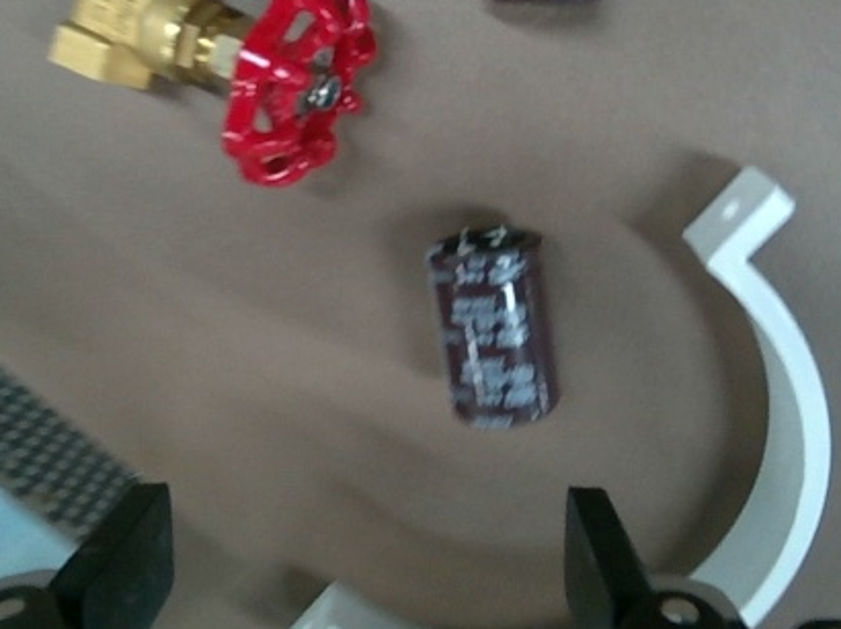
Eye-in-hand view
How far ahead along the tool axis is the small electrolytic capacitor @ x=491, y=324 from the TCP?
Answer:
~0.043 metres.
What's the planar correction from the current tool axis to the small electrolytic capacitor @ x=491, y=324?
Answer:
Right 0.029 metres, up 0.037 metres.
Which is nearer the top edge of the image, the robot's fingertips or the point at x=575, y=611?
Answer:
The robot's fingertips.
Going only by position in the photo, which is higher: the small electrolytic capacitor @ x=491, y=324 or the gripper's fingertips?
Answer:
The small electrolytic capacitor @ x=491, y=324.
